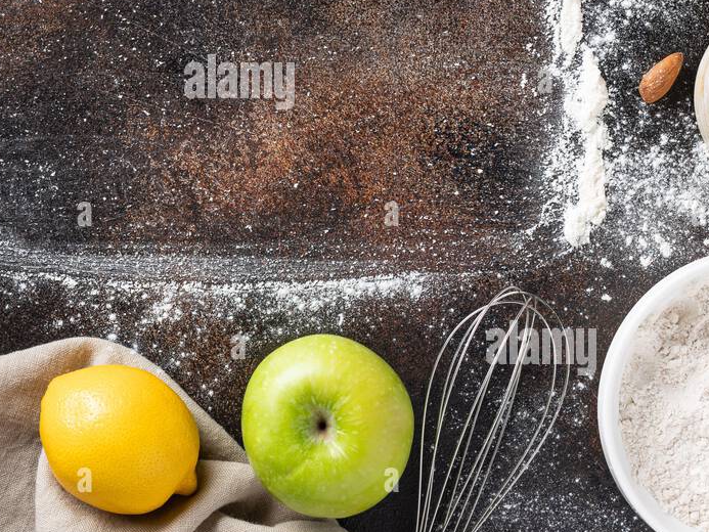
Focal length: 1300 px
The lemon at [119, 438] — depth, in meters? About 0.481 m.
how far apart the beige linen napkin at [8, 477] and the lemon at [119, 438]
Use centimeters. About 7.2 cm.
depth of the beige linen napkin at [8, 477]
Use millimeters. About 527 mm.
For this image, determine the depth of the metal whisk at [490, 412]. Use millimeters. About 539 mm.
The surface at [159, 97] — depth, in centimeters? About 54.5 cm.
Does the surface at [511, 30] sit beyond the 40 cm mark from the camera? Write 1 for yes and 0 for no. 1
